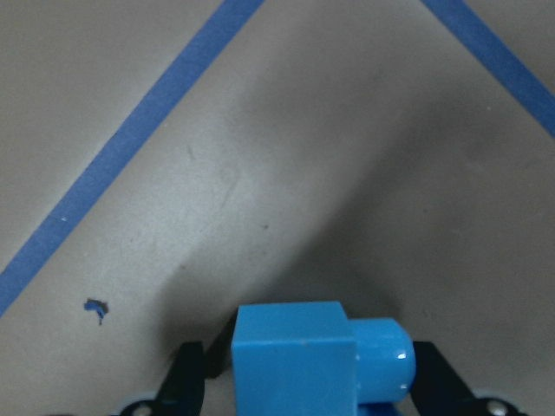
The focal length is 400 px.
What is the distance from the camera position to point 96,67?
136mm

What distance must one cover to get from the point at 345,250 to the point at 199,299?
0.06m

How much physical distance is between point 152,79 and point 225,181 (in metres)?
0.04

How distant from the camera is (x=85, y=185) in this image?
0.468ft

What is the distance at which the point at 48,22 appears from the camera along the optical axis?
0.13 m

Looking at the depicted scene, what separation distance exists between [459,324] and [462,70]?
0.304 feet

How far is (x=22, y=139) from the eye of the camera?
0.14 meters

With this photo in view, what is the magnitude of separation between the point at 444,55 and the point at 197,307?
0.411 ft

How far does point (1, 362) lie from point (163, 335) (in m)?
0.06

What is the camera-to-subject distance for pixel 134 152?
5.55 inches

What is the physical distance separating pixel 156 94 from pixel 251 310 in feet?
0.27

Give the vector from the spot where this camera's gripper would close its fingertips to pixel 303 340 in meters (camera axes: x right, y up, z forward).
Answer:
(-0.006, 0.019, -0.041)

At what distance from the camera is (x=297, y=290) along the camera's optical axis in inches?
5.88

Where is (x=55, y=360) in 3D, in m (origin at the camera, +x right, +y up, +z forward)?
(-0.085, -0.057, 0.152)

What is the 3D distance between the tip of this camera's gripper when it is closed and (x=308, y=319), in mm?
36

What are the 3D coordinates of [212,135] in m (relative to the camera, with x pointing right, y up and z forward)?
(-0.024, 0.026, 0.140)

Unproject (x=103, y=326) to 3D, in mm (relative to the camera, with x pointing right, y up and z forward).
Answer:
(-66, -44, 150)

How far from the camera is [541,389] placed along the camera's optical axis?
0.513 feet

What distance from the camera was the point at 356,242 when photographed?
0.482ft

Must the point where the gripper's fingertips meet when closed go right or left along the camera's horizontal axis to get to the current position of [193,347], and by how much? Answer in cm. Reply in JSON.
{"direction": "left", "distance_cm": 4.3}

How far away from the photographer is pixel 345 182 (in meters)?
0.14
